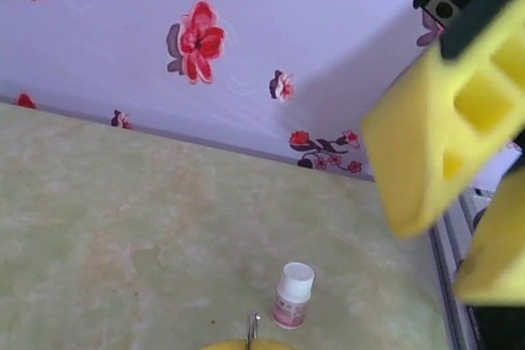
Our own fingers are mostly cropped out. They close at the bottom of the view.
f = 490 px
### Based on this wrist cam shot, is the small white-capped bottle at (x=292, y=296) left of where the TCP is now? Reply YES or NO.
NO.

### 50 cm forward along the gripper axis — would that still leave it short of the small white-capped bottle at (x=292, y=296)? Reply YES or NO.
NO.

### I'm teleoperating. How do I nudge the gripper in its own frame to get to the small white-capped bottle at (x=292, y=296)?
Right 3.5 cm / down 19.7 cm / forward 22.7 cm.

